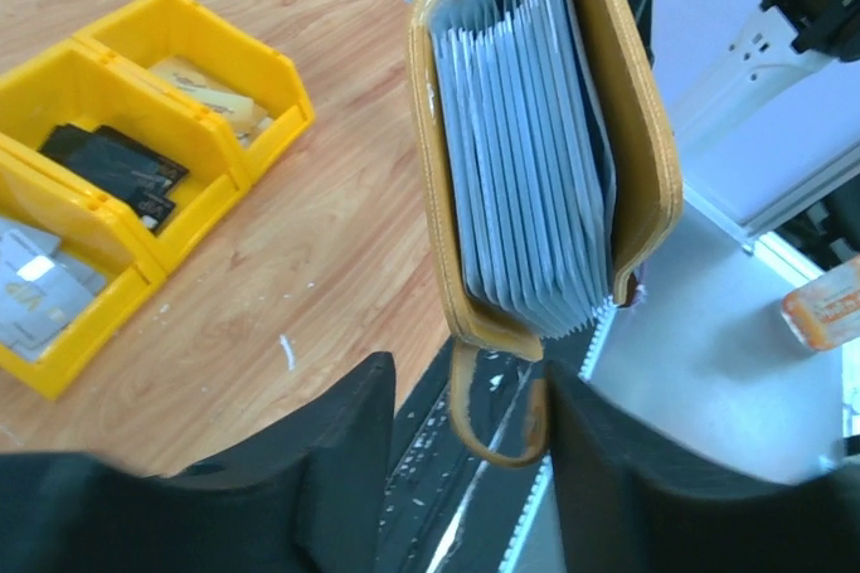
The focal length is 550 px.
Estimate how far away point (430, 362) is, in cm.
52.8
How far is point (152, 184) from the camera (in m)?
0.48
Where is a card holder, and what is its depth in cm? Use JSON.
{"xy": [559, 252], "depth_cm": 8.9}
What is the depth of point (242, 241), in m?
0.50
